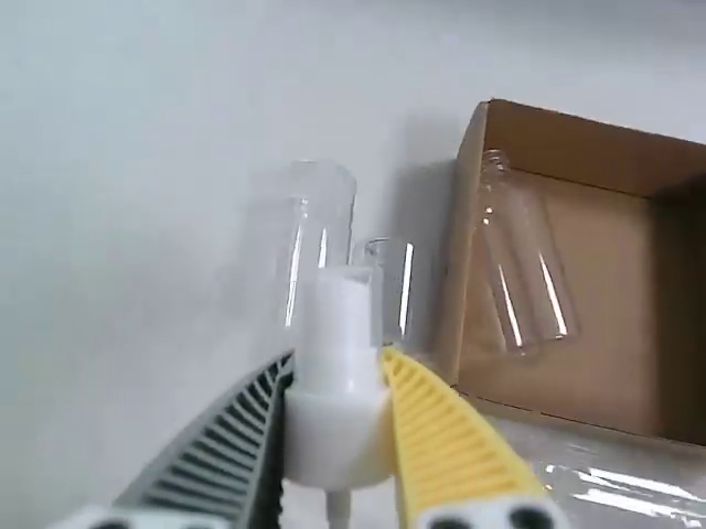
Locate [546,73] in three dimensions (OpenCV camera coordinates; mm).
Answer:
(130, -132, 339)

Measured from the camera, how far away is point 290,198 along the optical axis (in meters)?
0.290

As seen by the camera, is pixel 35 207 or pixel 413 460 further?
pixel 35 207

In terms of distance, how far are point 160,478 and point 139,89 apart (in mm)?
288

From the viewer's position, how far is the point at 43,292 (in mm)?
260

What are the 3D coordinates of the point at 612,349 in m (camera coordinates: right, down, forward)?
(0.141, 0.045, 0.273)

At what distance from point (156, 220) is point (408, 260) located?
0.470 feet

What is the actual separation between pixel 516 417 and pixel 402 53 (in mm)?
240

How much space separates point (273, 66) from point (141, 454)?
240 millimetres

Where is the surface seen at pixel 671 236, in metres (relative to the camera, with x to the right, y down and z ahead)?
(0.191, -0.019, 0.301)

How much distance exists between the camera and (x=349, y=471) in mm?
106

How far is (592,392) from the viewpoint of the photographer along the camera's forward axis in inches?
10.37

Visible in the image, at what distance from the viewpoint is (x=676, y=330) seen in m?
0.279

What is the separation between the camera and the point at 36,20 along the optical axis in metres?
0.325

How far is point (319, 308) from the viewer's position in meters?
0.113

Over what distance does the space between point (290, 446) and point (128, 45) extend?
0.310m

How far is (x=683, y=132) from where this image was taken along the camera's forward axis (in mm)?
329

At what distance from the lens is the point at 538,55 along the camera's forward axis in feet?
1.131

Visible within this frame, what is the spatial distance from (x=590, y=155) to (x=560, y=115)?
0.035 meters
